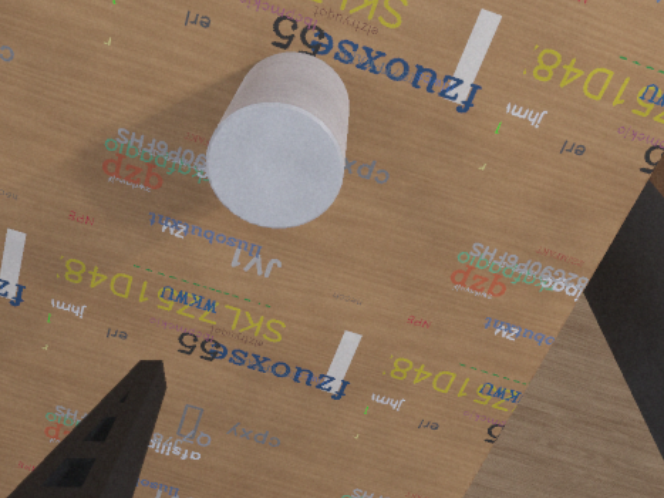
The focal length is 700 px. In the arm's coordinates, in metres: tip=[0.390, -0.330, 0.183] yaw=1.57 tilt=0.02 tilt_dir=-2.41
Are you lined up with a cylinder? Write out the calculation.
Cylinder: pixel (282, 142)
Going straight down, the gripper lands at: (391, 91)
Offset right in the image ~ -0.039 m
Offset up in the image ~ 0.004 m
Image right, in the arm's axes = (cos(yaw), sin(yaw)) = (cos(1.57), sin(1.57)) = (0.001, 1.000)
Image up, in the arm's axes = (-sin(yaw), cos(yaw)) = (-1.000, 0.001)
Move = offset right * image right + offset up * image up = -0.039 * (0.001, 1.000) + 0.004 * (-1.000, 0.001) = (-0.004, -0.039) m
Goal = tip + move = (0.390, -0.330) + (-0.004, -0.039) = (0.386, -0.369) m
Length of the move = sqrt((-0.004)**2 + (-0.039)**2) = 0.039 m
Lined up (within 0.02 m)? 0.039 >= 0.02, so no
